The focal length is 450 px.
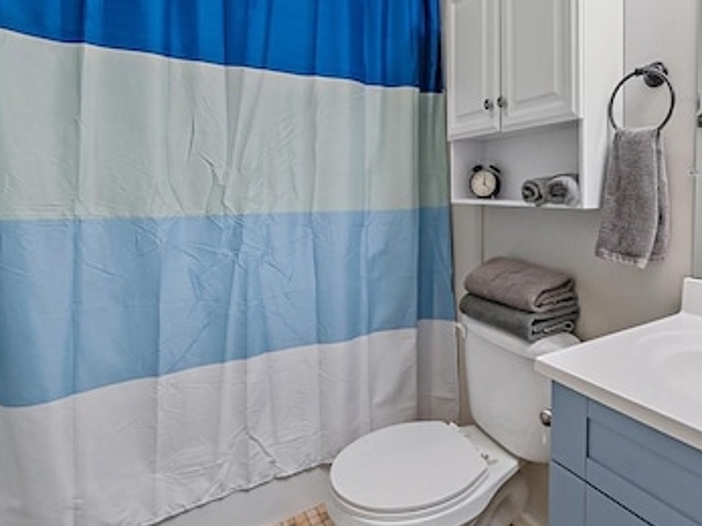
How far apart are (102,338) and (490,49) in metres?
1.42

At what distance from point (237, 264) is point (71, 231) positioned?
1.43 feet

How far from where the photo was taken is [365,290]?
5.77 feet

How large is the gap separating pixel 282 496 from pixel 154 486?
42 centimetres

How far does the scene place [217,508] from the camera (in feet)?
5.84

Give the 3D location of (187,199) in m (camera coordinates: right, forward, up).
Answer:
(-0.48, 1.57, 0.22)

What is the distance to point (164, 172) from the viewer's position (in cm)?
153

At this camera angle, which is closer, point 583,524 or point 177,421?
point 583,524

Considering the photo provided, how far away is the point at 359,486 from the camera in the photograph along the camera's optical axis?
1260 millimetres

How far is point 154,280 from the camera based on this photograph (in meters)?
1.57

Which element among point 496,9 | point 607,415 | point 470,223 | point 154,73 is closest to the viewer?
point 607,415

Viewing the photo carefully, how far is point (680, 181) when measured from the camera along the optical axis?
3.00 ft

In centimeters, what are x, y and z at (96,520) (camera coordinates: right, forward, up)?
(-67, 161, -71)

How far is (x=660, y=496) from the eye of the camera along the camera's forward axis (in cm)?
62

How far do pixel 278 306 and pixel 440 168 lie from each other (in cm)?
80

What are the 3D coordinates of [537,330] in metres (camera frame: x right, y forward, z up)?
(0.54, 1.23, -0.19)

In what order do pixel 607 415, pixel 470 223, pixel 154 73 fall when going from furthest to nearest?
1. pixel 470 223
2. pixel 154 73
3. pixel 607 415

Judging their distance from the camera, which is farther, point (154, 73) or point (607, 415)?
point (154, 73)

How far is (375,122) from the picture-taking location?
5.50 ft

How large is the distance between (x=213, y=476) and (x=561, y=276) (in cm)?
130

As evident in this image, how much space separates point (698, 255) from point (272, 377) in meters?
1.38

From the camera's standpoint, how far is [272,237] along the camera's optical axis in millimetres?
1657

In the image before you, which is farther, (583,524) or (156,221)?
(156,221)
